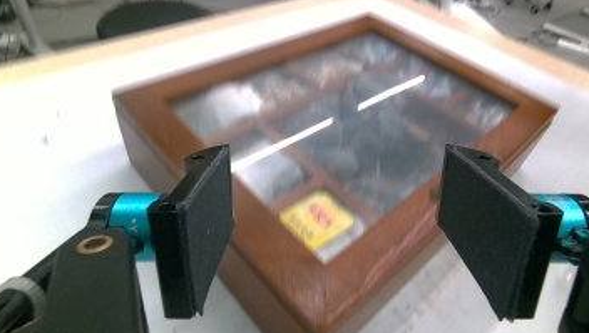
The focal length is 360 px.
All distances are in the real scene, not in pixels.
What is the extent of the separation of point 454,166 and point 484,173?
1.3 centimetres

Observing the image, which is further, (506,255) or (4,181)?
(4,181)

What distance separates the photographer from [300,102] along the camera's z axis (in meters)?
0.264

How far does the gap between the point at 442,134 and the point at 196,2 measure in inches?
88.15

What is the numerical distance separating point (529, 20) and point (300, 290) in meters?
2.995

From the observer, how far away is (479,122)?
0.266m

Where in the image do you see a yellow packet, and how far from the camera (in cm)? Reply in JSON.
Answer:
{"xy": [322, 218], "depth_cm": 18.7}

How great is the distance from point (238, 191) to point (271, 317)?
0.062m

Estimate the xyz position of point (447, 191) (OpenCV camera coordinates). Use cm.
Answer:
(4.3, 0.7, 10.0)

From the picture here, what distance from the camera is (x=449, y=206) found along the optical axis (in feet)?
0.325

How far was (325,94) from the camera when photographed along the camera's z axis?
276mm

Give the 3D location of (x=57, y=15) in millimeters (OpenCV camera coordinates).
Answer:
(-1233, -785, 1915)

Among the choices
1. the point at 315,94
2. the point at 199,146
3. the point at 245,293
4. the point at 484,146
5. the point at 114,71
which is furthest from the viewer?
the point at 114,71

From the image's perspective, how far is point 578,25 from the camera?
8.053 ft

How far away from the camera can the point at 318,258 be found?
0.526 feet

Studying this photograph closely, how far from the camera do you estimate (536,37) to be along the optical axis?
221.5cm

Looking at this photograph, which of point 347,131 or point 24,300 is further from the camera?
point 347,131

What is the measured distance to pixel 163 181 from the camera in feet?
0.729
